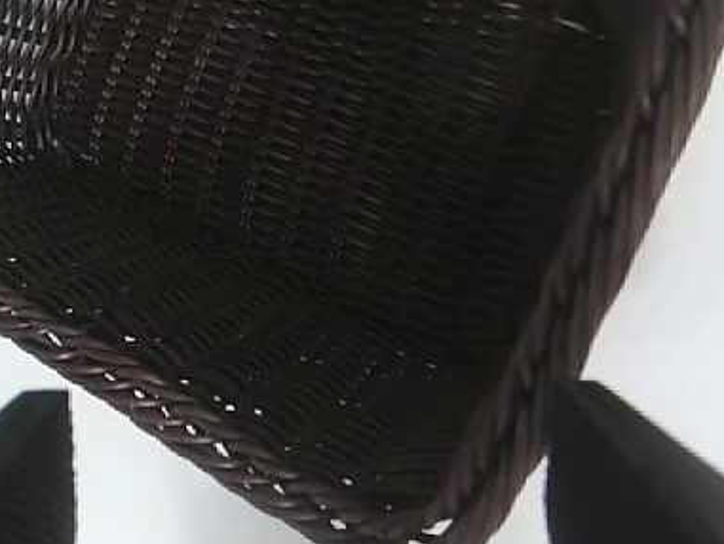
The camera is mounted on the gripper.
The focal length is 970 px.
the spot at pixel (610, 333) z-depth = 30.9 cm.
the spot at pixel (595, 58) depth estimate = 30.9 cm.
depth to the spot at pixel (339, 248) = 32.8 cm.
the spot at pixel (177, 113) camera depth = 35.4 cm.
camera range to the spot at pixel (95, 501) = 36.5 cm.
the spot at pixel (217, 175) camera distance = 34.6 cm.
distance from camera to the spot at pixel (194, 18) = 35.7 cm.
